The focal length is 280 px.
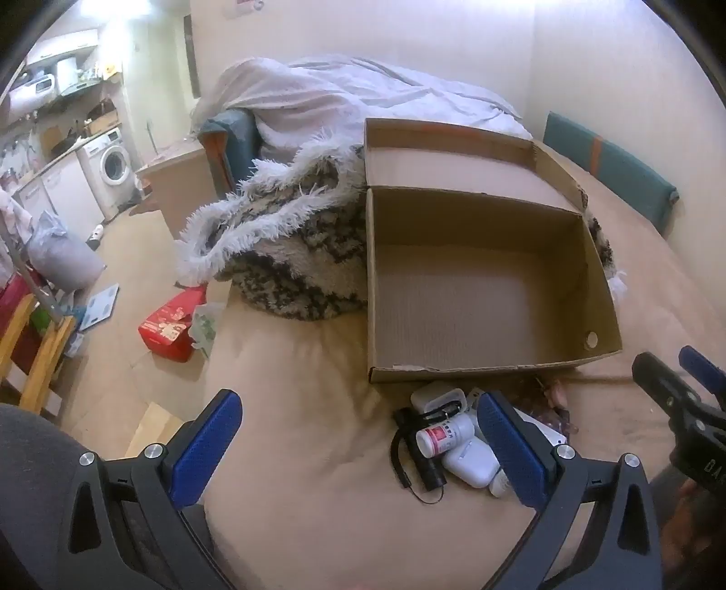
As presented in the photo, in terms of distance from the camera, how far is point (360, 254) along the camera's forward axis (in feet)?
1.09

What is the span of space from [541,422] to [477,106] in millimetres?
1402

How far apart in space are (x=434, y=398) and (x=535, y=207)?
0.24m

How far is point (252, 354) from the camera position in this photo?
0.31 metres

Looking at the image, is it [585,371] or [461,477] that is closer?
[461,477]

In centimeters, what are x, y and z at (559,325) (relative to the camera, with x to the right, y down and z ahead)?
(27.5, 2.3, 31.4)

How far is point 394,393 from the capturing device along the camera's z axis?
276 mm

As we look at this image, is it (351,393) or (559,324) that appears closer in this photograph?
(351,393)

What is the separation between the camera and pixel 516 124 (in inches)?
37.61

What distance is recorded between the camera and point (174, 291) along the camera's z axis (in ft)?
3.39

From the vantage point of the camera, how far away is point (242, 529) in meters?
0.18

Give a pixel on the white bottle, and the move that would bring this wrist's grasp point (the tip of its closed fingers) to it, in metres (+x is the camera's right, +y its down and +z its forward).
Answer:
[443,436], offset (0.070, 0.072, 0.079)

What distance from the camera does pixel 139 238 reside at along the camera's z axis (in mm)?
1388

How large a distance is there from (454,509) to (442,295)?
241 mm

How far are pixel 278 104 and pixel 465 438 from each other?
651 mm

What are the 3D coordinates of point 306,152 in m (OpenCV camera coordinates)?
(-0.067, -0.198, 0.311)

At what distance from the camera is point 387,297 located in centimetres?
33.2

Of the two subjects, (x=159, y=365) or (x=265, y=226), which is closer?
(x=265, y=226)
